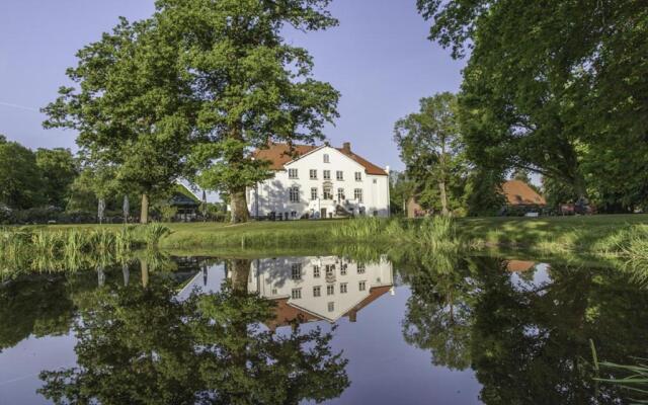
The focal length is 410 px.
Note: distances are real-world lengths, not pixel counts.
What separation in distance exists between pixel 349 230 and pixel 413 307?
1178 cm

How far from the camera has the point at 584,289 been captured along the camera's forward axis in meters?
5.93

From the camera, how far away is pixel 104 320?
508 cm

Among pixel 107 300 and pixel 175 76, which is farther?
pixel 175 76

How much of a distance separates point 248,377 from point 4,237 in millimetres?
14914

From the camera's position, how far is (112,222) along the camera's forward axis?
37.0m

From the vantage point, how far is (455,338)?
159 inches

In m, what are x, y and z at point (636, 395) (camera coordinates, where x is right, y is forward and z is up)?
(1.97, 2.59, -1.22)

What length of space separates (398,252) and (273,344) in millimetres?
9232

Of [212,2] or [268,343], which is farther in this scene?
[212,2]

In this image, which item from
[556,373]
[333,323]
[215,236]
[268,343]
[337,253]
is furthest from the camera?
[215,236]

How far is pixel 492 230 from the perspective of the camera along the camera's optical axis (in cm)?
1581

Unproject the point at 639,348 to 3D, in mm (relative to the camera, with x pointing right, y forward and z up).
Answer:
(2559, 3324, -1187)

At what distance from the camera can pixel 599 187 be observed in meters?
24.3

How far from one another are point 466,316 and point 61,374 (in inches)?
161

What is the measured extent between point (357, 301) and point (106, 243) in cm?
1354

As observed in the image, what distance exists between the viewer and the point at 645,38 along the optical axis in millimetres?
6680

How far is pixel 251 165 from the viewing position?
19.6 meters

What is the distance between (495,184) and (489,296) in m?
31.4

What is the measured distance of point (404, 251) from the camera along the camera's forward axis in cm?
1293

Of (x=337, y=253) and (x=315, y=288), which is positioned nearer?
(x=315, y=288)

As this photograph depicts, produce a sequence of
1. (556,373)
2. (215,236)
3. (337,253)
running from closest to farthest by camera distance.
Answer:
(556,373) → (337,253) → (215,236)

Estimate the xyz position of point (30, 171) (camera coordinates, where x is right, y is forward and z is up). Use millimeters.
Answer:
(-36302, 50750, 3825)
